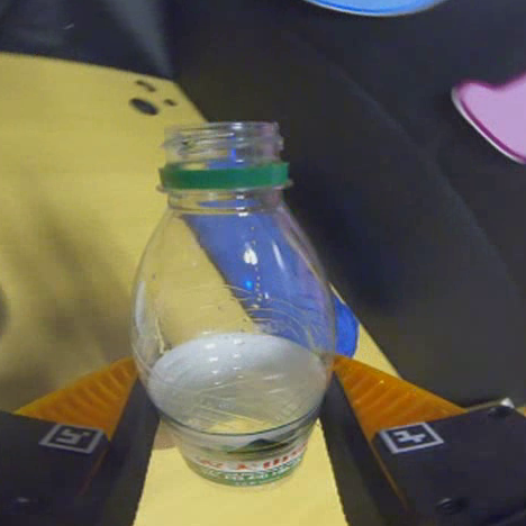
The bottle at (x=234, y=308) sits 9.1 centimetres from the camera.
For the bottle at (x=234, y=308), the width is 5.5 centimetres.
